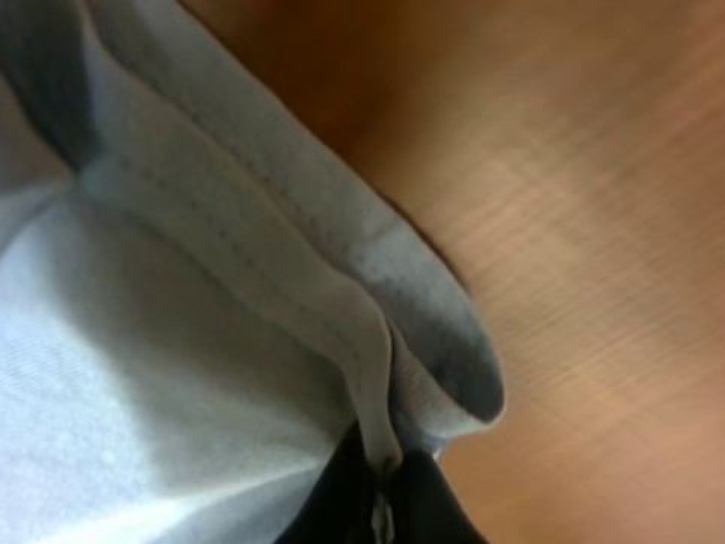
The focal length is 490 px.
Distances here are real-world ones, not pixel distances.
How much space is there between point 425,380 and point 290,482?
0.041 metres

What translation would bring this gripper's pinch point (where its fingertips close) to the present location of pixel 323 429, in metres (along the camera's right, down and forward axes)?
(-0.011, -0.001, 0.009)

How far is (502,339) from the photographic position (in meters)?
0.095

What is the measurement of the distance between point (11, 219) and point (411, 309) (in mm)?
70

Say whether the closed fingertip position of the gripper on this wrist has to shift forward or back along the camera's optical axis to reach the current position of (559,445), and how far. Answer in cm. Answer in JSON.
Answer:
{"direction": "forward", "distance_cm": 2.3}

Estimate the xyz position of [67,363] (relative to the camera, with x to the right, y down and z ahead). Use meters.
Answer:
(-0.059, 0.018, 0.100)

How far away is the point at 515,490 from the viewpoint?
129 mm

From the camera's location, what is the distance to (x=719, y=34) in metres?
0.063

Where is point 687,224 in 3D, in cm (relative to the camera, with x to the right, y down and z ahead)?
(5.6, -0.8, 8.1)

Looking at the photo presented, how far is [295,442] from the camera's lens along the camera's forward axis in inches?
4.17

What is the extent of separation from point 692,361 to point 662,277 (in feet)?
0.092

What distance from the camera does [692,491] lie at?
0.135 metres

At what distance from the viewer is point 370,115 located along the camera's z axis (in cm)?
6.8

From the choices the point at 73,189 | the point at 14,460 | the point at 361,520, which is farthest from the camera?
the point at 14,460

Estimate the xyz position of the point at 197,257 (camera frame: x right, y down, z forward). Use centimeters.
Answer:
(-2.9, -0.2, 8.6)

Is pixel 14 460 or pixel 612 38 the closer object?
pixel 612 38

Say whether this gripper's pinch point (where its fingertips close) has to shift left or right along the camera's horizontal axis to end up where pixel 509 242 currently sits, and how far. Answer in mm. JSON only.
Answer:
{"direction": "right", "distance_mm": 21}

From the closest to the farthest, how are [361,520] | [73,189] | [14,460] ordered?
[361,520] → [73,189] → [14,460]

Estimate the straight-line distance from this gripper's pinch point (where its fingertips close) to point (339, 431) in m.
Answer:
0.012

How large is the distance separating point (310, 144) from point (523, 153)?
0.032 meters

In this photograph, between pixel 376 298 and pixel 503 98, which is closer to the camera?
pixel 503 98

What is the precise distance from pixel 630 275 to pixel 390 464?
5.4 centimetres

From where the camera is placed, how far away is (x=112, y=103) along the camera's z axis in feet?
0.237

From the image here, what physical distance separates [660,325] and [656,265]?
0.053 feet

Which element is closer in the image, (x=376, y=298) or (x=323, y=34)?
(x=323, y=34)

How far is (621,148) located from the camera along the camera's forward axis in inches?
2.84

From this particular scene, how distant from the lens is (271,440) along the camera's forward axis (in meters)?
0.106
